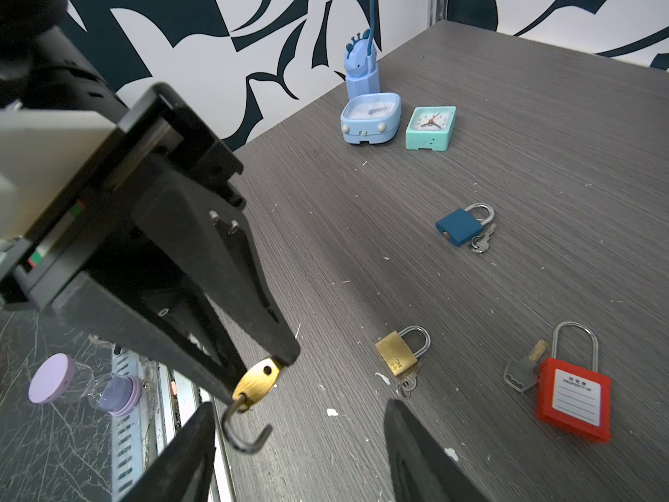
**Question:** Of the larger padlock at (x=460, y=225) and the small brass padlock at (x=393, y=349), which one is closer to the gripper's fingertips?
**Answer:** small brass padlock

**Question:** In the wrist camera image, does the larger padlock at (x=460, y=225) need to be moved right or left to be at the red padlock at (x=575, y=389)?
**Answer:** right

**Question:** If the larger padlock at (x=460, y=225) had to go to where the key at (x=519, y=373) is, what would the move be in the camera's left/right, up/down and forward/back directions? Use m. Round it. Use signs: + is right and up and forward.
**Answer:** +0.01, -0.13, -0.08

